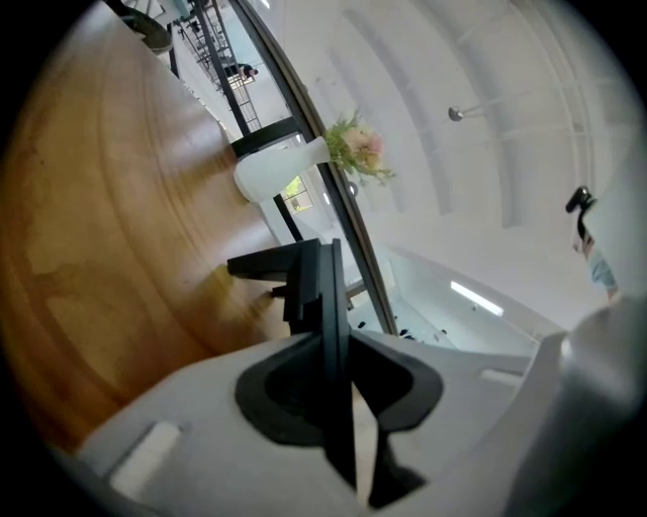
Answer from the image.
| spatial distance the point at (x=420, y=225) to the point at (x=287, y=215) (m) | 3.61 |
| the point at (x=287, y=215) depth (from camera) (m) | 0.47 |
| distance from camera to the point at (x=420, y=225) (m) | 3.22 |
